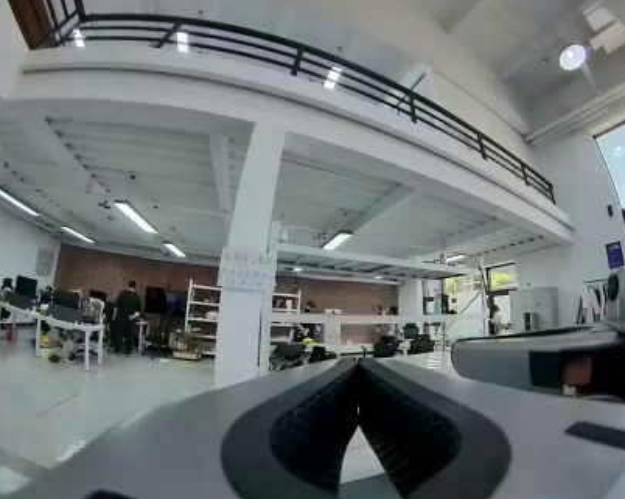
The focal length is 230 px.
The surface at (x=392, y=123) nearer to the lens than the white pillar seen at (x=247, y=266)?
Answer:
No
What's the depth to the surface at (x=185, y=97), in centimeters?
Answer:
131.0 cm
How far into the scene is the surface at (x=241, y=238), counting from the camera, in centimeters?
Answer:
125.7 cm
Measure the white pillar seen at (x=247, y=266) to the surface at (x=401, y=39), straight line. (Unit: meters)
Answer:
3.842 m
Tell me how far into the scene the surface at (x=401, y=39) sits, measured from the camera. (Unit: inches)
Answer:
102.1 in
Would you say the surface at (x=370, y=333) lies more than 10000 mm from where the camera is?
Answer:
No
